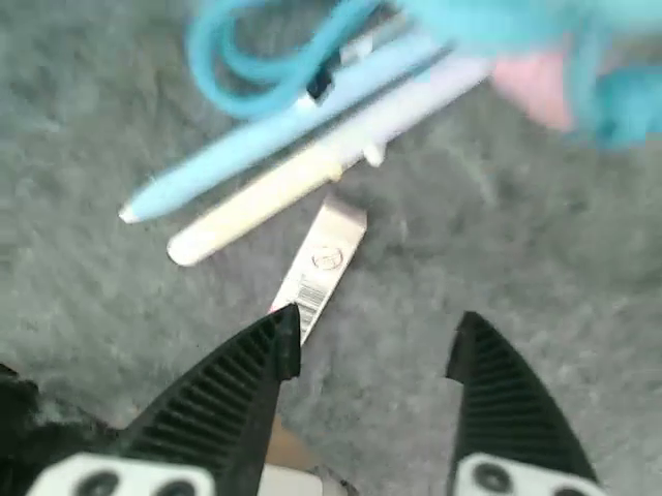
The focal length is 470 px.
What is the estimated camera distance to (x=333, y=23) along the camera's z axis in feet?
0.438

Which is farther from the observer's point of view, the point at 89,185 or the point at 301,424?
the point at 301,424

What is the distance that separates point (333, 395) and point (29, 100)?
15.4 cm

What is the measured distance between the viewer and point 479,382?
0.102 meters

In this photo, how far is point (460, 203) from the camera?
16.3 cm

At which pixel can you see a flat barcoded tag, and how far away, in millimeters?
[316,268], 165 millimeters

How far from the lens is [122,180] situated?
0.161 metres

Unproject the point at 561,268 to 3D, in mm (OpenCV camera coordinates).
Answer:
(86, 9, 172)

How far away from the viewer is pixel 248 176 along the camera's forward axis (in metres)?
0.160

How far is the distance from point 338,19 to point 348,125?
30mm

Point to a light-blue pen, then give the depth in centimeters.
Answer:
[280,134], 14.9 centimeters

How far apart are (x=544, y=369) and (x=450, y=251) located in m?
0.068

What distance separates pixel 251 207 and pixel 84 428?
13.2 cm

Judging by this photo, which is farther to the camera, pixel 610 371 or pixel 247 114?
pixel 610 371

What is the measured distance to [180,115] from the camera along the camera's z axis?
152mm

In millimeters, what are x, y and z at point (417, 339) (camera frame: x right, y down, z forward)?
(36, 38, 185)

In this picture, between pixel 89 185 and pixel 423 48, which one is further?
pixel 89 185

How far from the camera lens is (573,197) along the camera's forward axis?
6.38 inches

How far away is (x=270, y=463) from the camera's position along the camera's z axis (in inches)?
8.29

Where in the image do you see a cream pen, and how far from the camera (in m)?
[252, 213], 0.157 m
